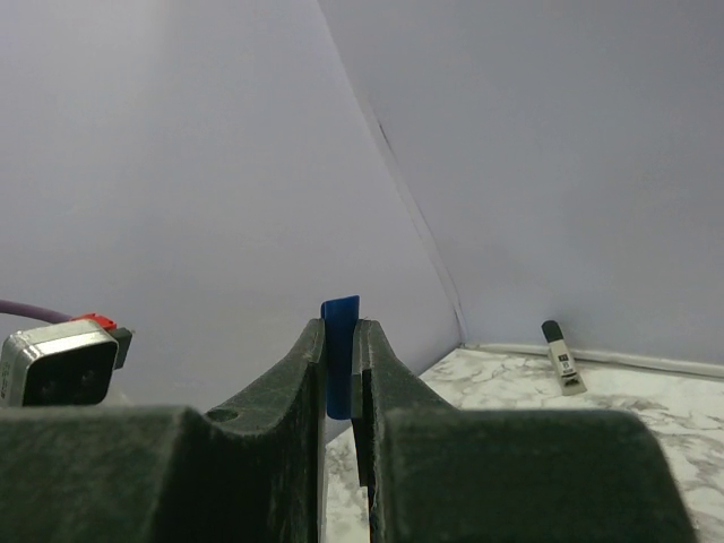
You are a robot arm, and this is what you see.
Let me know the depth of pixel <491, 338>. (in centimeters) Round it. 91 cm
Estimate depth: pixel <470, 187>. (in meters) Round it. 0.79 m
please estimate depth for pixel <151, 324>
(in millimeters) 665 mm
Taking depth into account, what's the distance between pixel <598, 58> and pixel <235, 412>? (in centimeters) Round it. 63 cm
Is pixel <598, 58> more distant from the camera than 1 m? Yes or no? No
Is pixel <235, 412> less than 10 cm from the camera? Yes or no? Yes
